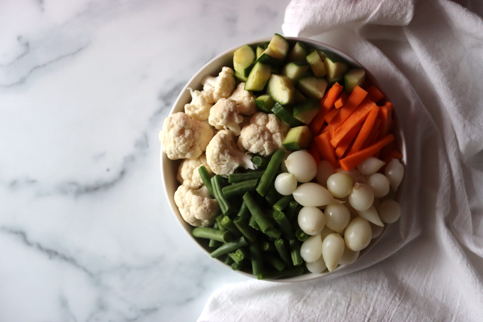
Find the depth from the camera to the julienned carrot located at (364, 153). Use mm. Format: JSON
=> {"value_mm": 408}
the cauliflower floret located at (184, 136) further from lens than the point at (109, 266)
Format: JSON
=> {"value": false}
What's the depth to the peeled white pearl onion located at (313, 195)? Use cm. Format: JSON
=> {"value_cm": 40.3}
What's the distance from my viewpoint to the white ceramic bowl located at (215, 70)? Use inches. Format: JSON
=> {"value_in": 17.6}
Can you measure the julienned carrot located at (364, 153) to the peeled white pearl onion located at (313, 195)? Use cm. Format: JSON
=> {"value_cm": 5.7}
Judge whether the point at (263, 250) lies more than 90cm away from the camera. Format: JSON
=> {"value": false}
